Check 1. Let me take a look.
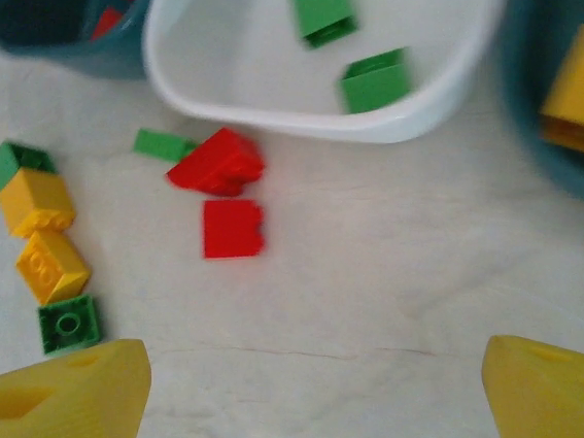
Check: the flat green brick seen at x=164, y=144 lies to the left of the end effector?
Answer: yes
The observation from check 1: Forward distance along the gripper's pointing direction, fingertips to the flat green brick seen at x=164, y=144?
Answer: 6.3 in
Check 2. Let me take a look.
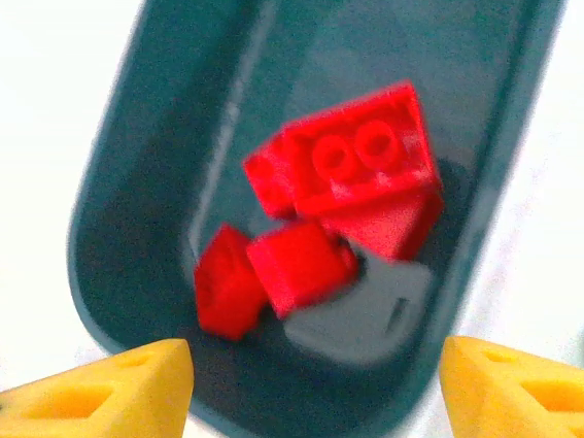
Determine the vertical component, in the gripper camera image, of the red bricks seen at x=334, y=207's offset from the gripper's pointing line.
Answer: up by 0.5 in
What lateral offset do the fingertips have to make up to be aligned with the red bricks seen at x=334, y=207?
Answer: right by 0.3 in
